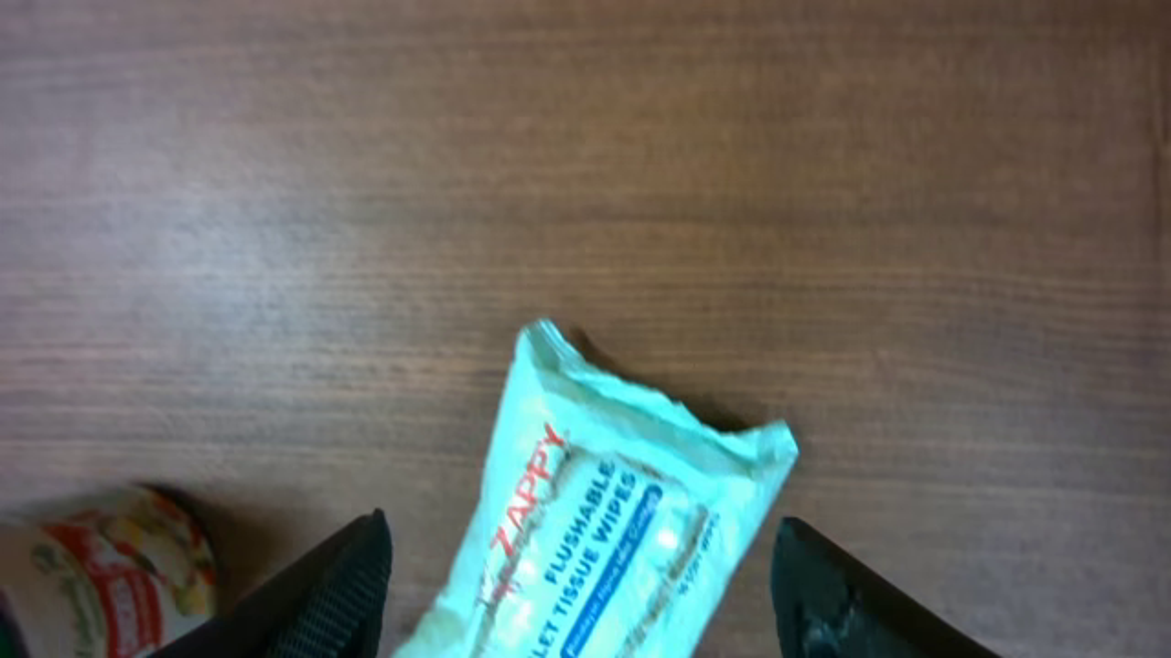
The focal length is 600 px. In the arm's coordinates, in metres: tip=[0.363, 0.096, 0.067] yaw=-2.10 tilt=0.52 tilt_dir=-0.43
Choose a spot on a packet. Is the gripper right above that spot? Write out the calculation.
Packet: at (628, 494)
Where the gripper would land: (590, 490)
Offset right in the picture ≈ 0.010 m
Offset up in the picture ≈ -0.001 m
Picture right, in the arm's axes = (cos(yaw), sin(yaw)) = (cos(-2.10), sin(-2.10)) = (-0.505, -0.863)
Picture up, in the arm's axes = (-sin(yaw), cos(yaw)) = (0.863, -0.505)
Move = offset right × picture right + offset up × picture up = 0.010 × (-0.505, -0.863) + (-0.001) × (0.863, -0.505) = (-0.006, -0.008) m
New position = tip + move = (0.363, 0.096) + (-0.006, -0.008) = (0.357, 0.088) m
Length of the move = √((-0.006)² + (-0.008)²) = 0.010 m
Lined up (within 0.02 m)? 0.010 < 0.02, so yes
